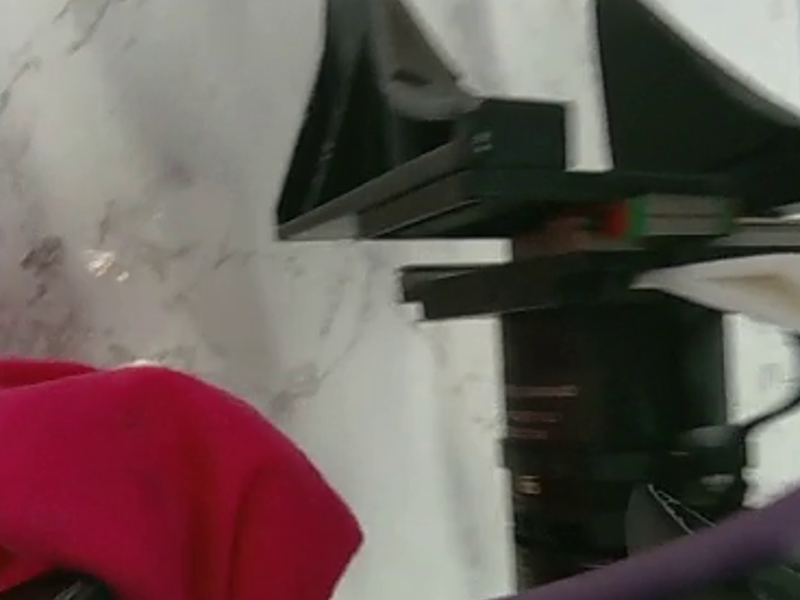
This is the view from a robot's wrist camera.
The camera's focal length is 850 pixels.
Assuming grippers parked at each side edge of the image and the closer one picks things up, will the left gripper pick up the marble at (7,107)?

Yes

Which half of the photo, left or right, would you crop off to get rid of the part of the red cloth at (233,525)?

Left

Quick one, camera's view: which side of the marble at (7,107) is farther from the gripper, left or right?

Left

